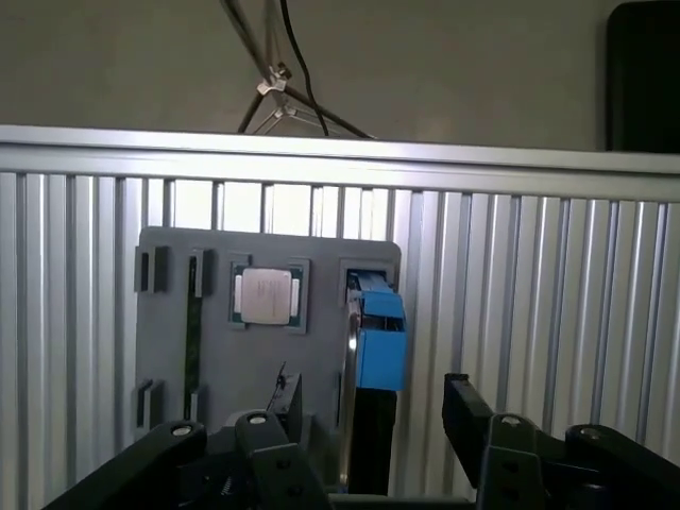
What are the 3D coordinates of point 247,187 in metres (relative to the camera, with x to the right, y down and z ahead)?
(-0.074, -0.059, 0.338)

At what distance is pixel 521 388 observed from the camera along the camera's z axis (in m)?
0.348

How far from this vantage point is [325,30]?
3.748 ft

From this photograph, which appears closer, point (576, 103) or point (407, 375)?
point (407, 375)

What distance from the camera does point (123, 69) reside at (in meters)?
1.151

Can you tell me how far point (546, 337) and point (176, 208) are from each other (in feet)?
1.052

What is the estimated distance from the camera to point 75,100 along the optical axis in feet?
3.787

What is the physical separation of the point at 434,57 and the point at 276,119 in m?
0.468

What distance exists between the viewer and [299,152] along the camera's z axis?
33.8cm

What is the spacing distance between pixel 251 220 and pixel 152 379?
0.150 m

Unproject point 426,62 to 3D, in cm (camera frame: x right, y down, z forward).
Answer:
(23.9, -54.6, 115.0)

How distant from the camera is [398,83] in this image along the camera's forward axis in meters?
1.150

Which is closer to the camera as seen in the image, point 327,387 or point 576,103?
point 327,387

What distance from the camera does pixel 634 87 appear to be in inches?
41.78

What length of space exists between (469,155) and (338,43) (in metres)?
0.956

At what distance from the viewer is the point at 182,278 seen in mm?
328

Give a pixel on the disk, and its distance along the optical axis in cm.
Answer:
[361,426], 18.7 cm
